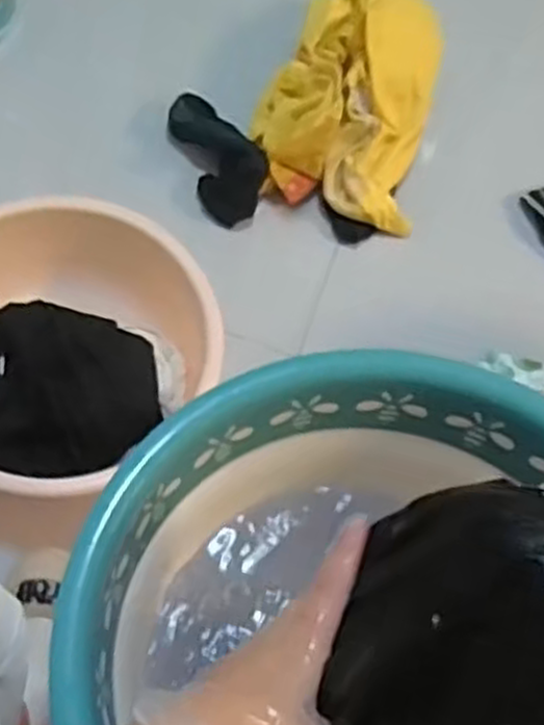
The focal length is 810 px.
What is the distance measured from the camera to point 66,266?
90.6 centimetres

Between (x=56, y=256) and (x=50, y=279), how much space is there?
0.03 m

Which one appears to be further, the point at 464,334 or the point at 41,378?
the point at 464,334

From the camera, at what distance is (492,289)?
106.0 cm

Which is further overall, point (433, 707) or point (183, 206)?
point (183, 206)

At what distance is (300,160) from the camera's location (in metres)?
0.99

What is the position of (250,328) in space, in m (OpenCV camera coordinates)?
(-0.029, -0.037, 0.991)

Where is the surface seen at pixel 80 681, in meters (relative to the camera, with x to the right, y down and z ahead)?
(-0.101, 0.169, 0.399)

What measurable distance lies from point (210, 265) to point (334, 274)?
15.0 cm

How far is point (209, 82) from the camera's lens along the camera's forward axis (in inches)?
47.20

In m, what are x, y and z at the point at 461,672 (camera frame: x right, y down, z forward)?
(0.078, 0.128, 0.328)

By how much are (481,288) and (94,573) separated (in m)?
0.75

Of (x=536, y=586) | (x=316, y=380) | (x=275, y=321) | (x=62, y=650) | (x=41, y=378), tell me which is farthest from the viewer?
(x=275, y=321)

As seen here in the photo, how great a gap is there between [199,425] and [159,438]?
2.5cm

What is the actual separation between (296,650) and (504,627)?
0.317ft

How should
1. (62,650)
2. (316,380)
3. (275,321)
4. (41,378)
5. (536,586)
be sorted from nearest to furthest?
(536,586) → (62,650) → (316,380) → (41,378) → (275,321)

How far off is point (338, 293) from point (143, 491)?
1.939 ft

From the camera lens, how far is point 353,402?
1.708ft

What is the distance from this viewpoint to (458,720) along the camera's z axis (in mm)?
331

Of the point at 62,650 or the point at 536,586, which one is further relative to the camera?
the point at 62,650

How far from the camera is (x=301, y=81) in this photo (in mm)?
1007

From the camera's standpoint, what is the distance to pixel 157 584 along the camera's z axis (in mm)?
509

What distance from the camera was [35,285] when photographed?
0.89 m
